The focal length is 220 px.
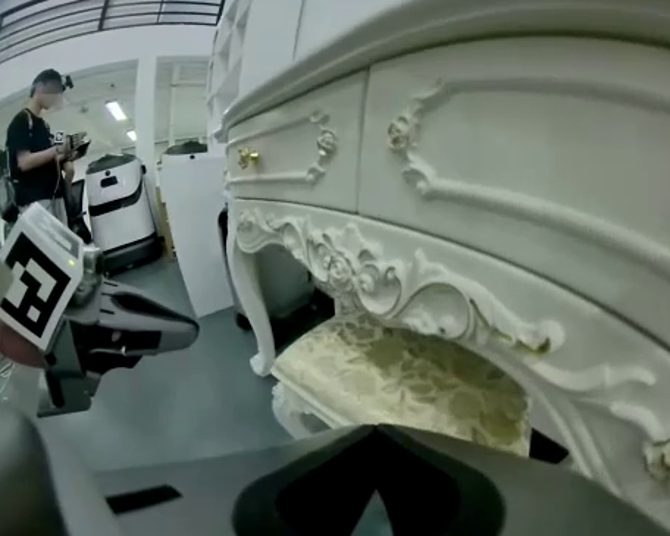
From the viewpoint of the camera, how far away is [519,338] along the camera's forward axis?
0.275 feet

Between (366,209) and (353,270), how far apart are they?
0.169ft

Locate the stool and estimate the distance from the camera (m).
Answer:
(407, 373), 0.237 m

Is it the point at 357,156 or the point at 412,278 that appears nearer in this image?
the point at 412,278

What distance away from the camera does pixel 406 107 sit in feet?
0.40

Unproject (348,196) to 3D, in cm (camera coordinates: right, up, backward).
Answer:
(1.0, 5.9, -18.3)

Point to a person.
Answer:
(40,140)

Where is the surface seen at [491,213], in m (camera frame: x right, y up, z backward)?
(0.075, 0.030, -0.093)

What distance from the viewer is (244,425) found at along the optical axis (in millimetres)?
579

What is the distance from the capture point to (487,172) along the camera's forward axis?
0.09 m

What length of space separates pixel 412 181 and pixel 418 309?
0.272 feet

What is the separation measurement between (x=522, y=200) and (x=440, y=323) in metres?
0.09

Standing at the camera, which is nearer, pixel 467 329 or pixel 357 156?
pixel 467 329

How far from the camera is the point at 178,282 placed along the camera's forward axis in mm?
1402

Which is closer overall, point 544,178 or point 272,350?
point 544,178

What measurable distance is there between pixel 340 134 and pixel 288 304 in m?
0.84

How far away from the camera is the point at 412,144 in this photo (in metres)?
0.12

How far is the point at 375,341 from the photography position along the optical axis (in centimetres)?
29.0

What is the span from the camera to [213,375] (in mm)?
763
